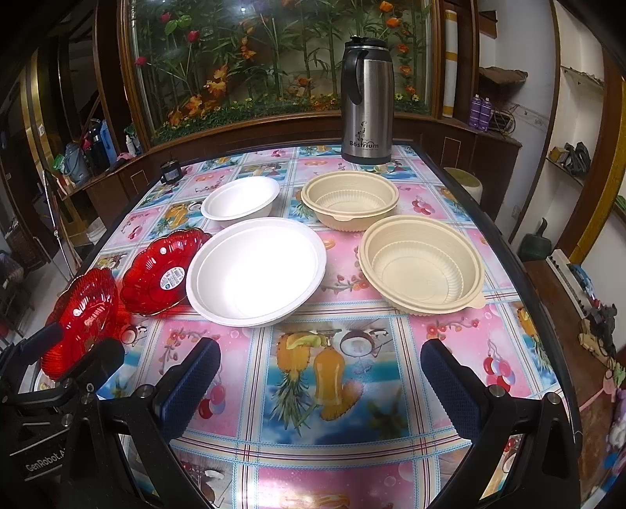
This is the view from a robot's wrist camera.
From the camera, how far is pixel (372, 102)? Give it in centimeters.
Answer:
Its depth is about 41.3 centimeters.
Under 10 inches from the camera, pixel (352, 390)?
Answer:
Yes
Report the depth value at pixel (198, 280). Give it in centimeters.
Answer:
The depth is 23.7 centimeters.
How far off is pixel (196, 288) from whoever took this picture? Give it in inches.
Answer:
8.9 inches, roughly.
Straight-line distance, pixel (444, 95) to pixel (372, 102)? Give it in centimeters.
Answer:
It comes to 121.5 centimeters.
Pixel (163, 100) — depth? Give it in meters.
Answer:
Pixel (163, 100) sits about 0.974 meters away.
